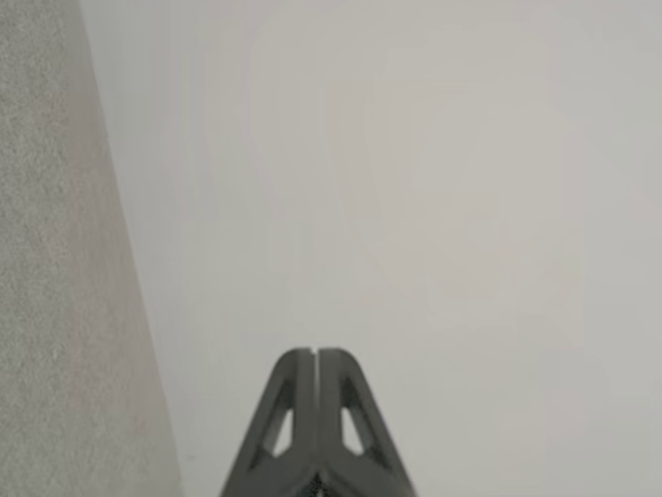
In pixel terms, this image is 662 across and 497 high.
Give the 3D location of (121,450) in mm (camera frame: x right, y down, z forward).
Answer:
(-126, 121, 389)

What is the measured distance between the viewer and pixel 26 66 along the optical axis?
290 millimetres

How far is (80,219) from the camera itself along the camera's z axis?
34.5 cm

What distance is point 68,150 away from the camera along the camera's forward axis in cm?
33.3

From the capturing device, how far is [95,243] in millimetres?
363

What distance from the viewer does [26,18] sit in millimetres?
295

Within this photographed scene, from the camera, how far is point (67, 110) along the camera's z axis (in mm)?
338

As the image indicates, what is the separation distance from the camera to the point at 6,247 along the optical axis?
26.2 centimetres

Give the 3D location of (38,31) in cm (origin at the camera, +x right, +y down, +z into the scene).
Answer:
(-13.8, -10.3, 30.9)

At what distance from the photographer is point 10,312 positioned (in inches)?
10.39

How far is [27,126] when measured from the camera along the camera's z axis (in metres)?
0.29
